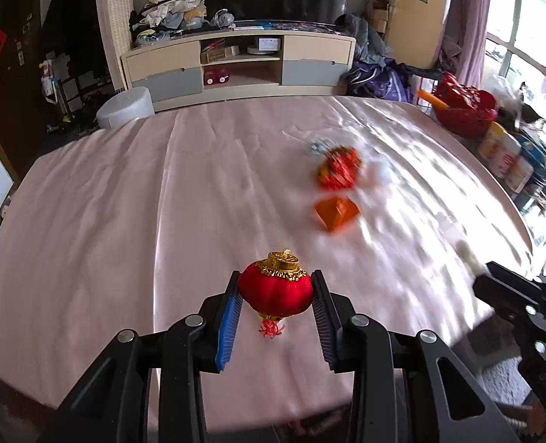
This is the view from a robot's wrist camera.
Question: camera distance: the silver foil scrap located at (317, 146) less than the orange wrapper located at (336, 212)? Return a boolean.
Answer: False

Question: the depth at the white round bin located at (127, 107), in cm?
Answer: 83.8

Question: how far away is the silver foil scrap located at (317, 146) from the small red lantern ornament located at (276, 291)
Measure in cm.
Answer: 28.2

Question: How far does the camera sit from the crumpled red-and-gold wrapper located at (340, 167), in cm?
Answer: 26.8

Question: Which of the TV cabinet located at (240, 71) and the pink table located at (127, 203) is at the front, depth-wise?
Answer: pink table

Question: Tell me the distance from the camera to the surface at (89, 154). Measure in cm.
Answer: 33.4

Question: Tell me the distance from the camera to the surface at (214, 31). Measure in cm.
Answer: 104.2

